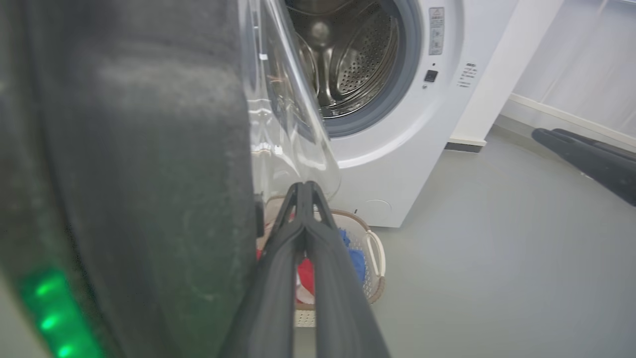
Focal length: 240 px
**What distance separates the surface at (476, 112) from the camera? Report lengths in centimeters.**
119.2

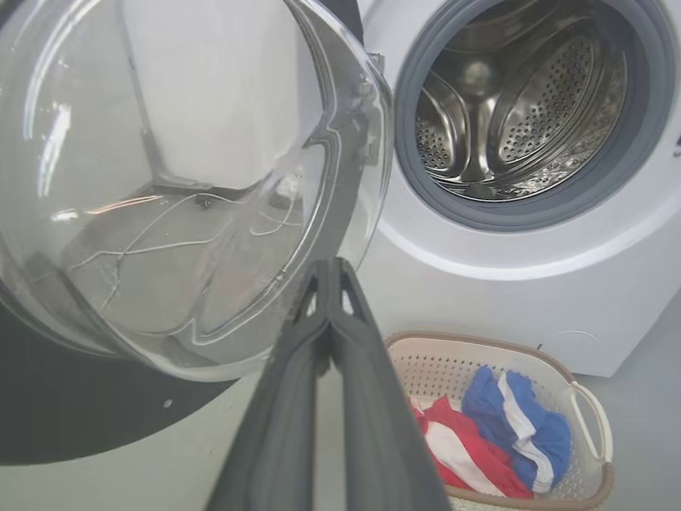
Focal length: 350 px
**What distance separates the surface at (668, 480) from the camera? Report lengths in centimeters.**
53.0

